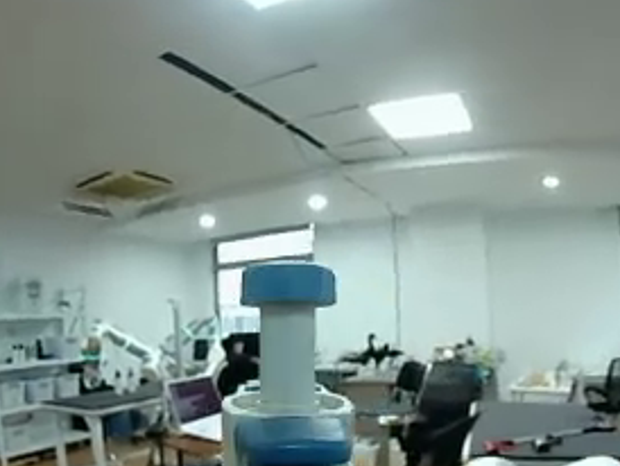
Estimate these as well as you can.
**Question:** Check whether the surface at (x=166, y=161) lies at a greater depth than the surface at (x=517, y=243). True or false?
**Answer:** False.

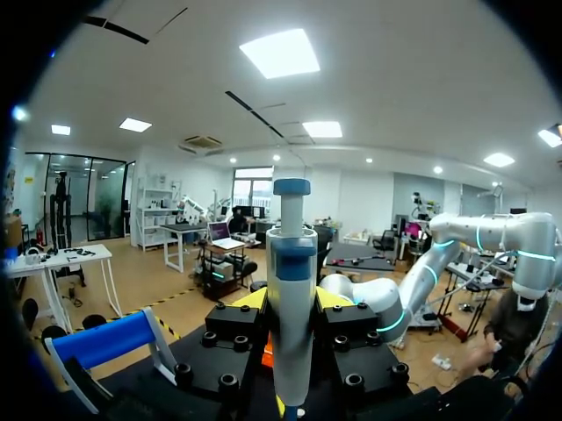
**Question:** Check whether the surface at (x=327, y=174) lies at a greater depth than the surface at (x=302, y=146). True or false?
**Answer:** True.

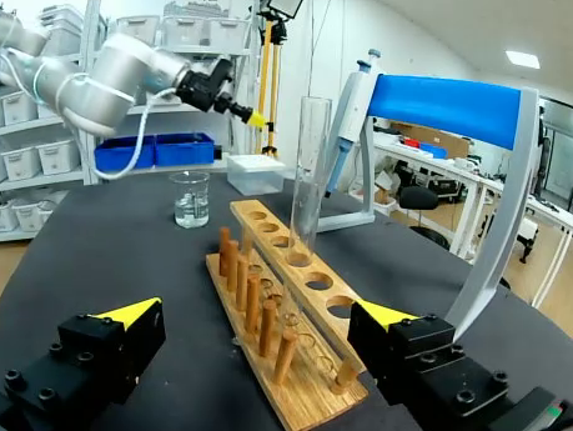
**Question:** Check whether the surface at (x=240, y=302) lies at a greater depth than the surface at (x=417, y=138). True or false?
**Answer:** False.

